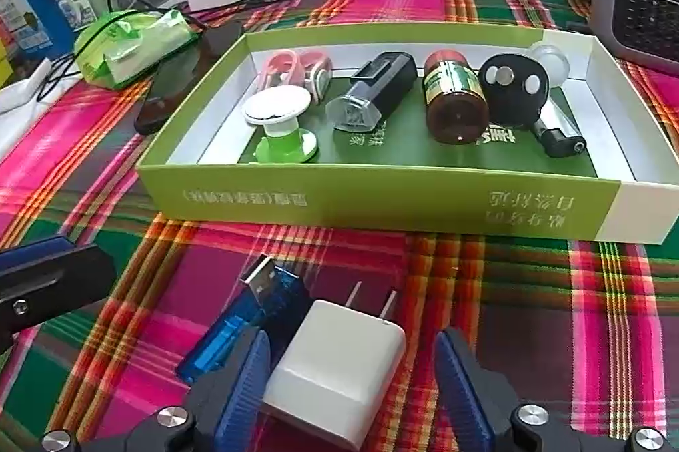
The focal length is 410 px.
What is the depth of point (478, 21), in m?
0.317
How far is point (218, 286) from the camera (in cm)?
16.4
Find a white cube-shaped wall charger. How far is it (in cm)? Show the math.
Location: (335, 377)
Opposite edges: (286, 349), (385, 393)
Apparent span = sqrt((385 - 286)^2 + (393 - 349)^2) = 108 px
True span ≈ 3.3 cm
Depth = focal length * true span / apparent span = 410 * 3.3 / 108 = 12.5 cm
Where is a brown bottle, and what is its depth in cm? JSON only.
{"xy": [455, 97], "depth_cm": 18.0}
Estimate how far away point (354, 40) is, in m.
0.249
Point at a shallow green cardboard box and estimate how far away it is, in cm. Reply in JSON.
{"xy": [405, 204], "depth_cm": 15.4}
